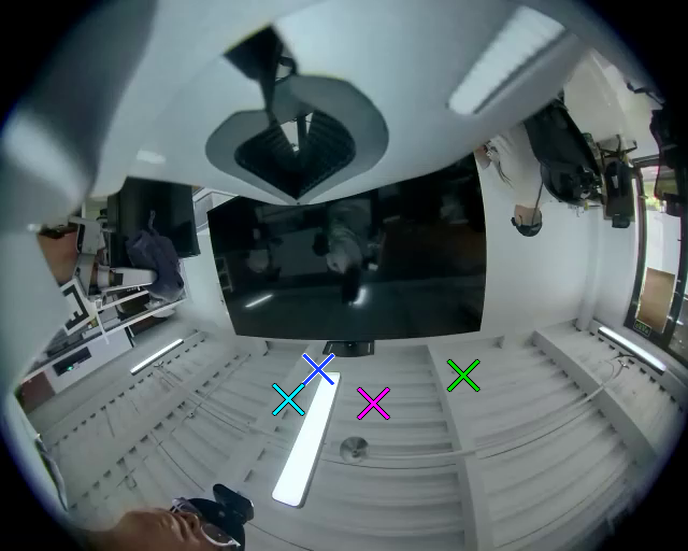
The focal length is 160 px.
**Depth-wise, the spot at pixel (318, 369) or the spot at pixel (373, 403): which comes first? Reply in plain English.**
Of the spot at pixel (318, 369) and the spot at pixel (373, 403), the camera is closer to the spot at pixel (373, 403).

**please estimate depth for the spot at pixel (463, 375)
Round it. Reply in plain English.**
The spot at pixel (463, 375) has a depth from the camera of 1.7 metres.

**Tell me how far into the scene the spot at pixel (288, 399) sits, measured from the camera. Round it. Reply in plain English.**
Relative to the camera, the spot at pixel (288, 399) sits at a depth of 1.7 metres.

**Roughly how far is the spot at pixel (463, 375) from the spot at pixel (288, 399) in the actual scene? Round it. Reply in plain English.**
The real-world distance between the spot at pixel (463, 375) and the spot at pixel (288, 399) is approximately 2.3 metres.

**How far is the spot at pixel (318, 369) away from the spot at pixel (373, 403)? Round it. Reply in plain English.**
Going straight from the spot at pixel (318, 369) to the spot at pixel (373, 403) covers 1.0 metres.

